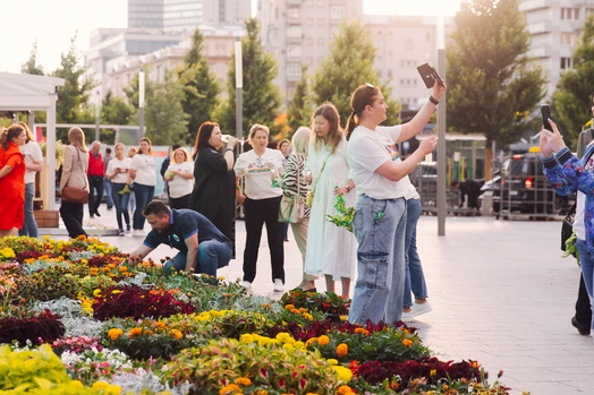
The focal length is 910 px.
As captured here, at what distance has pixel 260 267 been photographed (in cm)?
1230

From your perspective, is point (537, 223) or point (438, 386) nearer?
point (438, 386)

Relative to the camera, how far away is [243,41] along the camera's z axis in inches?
2220

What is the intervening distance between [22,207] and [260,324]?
7.54m

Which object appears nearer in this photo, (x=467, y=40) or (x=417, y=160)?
(x=417, y=160)

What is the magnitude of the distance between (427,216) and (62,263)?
19137mm

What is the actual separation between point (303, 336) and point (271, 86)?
4620 cm

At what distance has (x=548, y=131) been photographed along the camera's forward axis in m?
4.87

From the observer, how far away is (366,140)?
6035 millimetres

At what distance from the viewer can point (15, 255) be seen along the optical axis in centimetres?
956

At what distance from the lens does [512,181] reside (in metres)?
25.7

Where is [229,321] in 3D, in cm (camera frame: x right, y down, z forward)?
(-39, 72, 530)

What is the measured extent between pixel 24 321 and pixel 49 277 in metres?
1.80

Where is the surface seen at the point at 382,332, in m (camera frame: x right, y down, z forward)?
(0.48, 0.75, 5.12)

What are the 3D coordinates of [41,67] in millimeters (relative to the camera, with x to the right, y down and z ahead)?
(-13717, -6997, 48781)

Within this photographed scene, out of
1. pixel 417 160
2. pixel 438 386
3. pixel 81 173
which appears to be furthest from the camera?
pixel 81 173

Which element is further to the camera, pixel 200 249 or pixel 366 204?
pixel 200 249

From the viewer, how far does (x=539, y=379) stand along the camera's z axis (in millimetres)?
5932

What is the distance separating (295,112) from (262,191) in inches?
1789

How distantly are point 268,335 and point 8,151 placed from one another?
7.49m

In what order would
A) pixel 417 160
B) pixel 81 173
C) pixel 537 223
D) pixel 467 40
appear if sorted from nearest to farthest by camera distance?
pixel 417 160 < pixel 81 173 < pixel 537 223 < pixel 467 40

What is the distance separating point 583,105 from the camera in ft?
148

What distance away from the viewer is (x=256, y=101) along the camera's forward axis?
50.2m
